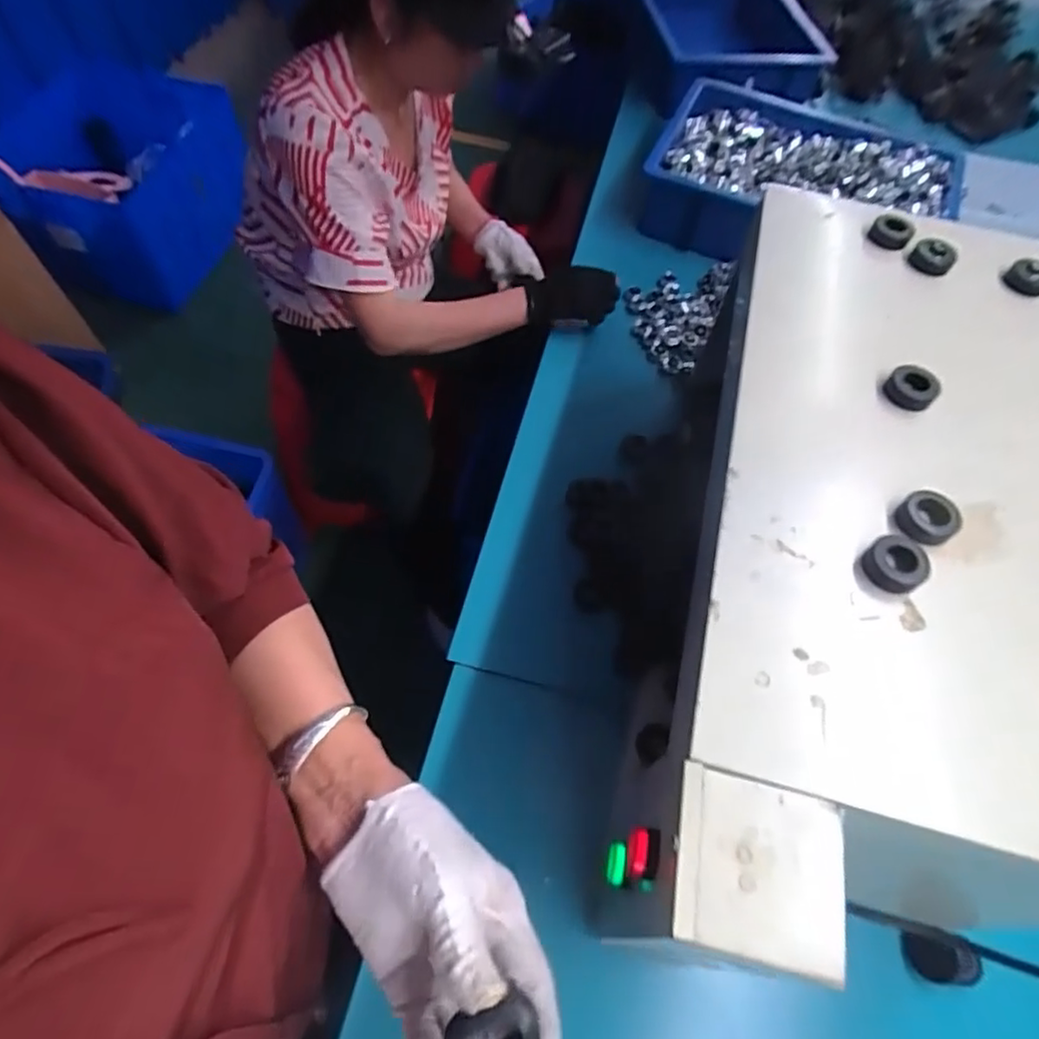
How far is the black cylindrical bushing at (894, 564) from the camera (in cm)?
42.6
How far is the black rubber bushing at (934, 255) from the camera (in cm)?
60.8
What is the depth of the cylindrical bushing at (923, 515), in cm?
44.8
